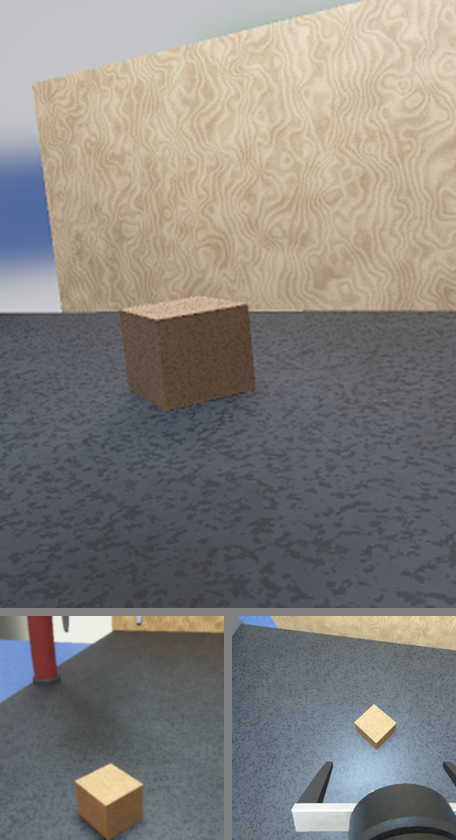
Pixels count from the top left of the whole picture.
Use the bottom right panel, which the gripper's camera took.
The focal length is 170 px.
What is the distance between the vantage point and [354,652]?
563 millimetres

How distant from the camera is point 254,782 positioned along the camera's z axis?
0.46m

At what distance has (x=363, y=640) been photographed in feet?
1.89

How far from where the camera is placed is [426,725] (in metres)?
0.42

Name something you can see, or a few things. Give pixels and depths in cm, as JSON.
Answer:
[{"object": "box", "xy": [375, 726], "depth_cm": 38.3}]

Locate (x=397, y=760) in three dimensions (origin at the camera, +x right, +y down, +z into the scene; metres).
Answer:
(0.139, 0.083, 0.404)

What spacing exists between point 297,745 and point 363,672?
0.30m

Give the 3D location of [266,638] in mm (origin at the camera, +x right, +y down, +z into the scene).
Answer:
(-277, -333, 663)

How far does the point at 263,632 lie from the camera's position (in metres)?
0.68

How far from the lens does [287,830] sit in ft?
1.32

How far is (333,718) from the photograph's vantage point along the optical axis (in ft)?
1.59

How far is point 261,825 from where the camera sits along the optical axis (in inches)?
16.47
